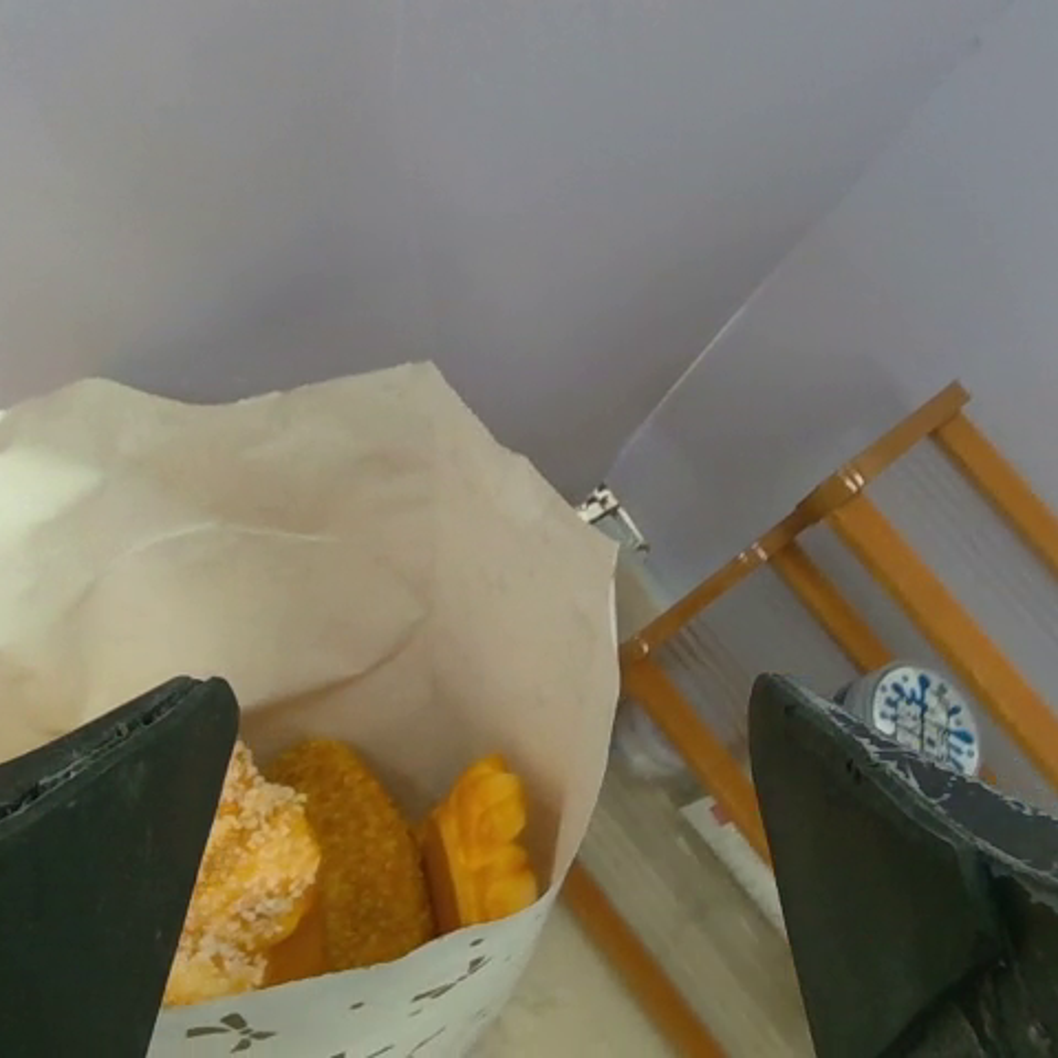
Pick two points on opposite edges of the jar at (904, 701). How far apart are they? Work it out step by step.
Real span ≈ 6.2 cm
Edges: (860, 679), (976, 737)
Span in the image = √((976 − 860)² + (737 − 679)²) = 130 px
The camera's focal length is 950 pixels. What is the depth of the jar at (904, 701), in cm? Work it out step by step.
Distance from the camera = focal length × real span ÷ span in the image = 950 × 6.2 ÷ 130 = 45.3 cm
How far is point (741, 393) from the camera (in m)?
0.572
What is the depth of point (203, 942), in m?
0.269
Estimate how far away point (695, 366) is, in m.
0.590
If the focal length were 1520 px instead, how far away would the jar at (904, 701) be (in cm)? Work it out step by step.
Distance from the camera = focal length × real span ÷ span in the image = 1520 × 6.2 ÷ 130 = 72.5 cm
